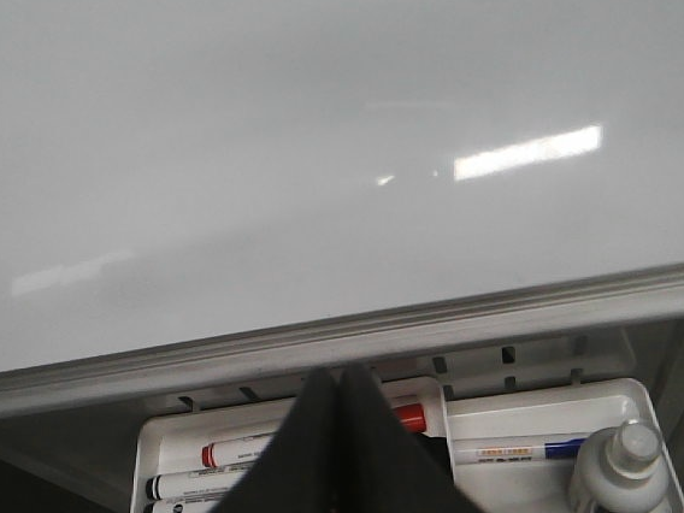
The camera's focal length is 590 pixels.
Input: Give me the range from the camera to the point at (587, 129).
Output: 20.6 centimeters
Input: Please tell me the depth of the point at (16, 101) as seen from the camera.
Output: 23.2 centimeters
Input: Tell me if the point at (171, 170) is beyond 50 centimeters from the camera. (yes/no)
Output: no
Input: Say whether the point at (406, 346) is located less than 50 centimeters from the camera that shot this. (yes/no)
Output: yes
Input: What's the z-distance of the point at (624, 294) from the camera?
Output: 21.5 centimeters
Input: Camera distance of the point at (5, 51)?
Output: 22.8 centimeters
